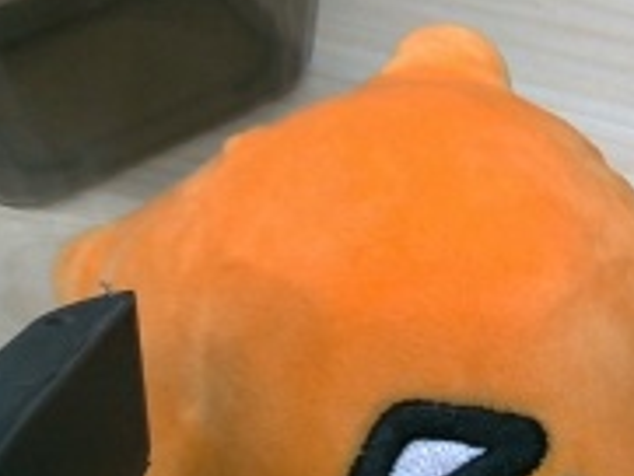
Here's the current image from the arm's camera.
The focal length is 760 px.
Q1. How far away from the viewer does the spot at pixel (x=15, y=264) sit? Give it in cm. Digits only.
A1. 23.3

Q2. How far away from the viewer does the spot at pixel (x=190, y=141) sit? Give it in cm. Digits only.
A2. 26.1

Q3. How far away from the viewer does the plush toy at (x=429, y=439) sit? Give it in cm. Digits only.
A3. 8.6

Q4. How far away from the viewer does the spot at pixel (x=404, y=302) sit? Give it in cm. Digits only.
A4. 9.1

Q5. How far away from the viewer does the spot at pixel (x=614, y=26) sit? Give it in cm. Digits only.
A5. 30.0

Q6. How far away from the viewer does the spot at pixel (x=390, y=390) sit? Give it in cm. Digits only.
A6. 8.9

